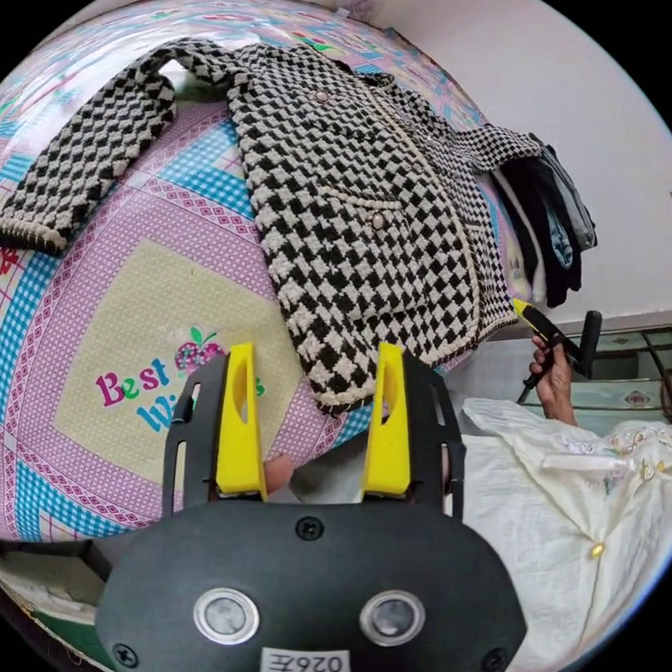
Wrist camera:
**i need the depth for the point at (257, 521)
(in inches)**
about 1.7 inches

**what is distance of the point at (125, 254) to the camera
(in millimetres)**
about 121 millimetres

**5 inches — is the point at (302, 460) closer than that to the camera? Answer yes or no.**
no

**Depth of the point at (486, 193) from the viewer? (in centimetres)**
about 48.8 centimetres

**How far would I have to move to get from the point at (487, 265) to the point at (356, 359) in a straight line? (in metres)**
about 0.345 metres

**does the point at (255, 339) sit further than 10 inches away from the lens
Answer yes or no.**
no

